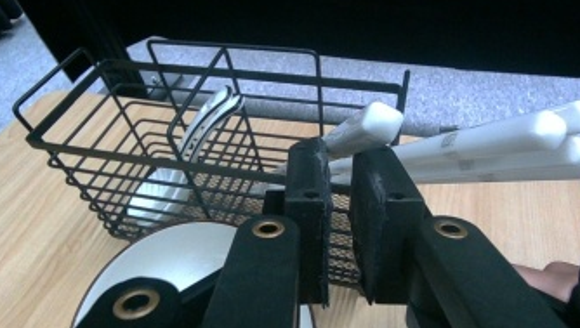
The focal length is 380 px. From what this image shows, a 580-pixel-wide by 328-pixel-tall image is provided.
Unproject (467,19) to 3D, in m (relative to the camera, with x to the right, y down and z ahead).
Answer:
(0.496, -0.402, 1.024)

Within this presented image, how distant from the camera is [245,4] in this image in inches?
47.64

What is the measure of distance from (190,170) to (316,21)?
3.568 ft

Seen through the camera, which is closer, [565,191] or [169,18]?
[565,191]

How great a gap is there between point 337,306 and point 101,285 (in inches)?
6.04

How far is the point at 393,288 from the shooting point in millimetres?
82

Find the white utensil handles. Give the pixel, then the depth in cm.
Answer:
[490, 146], 9.5 cm

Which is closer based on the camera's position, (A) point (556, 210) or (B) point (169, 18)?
(A) point (556, 210)

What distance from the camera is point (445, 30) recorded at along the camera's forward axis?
1.066 m

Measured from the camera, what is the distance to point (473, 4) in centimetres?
98.9

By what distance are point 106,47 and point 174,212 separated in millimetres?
1287

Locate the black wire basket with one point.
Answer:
[195,132]

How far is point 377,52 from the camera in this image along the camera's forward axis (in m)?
1.187

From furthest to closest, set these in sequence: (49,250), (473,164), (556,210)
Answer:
1. (49,250)
2. (556,210)
3. (473,164)

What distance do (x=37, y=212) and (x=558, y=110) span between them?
0.403m

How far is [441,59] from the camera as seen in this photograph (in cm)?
114.0

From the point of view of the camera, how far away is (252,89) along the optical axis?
143.5 cm

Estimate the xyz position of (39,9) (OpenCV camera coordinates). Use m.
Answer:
(-0.771, -0.476, 1.171)

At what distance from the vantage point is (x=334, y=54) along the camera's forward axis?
4.081 feet
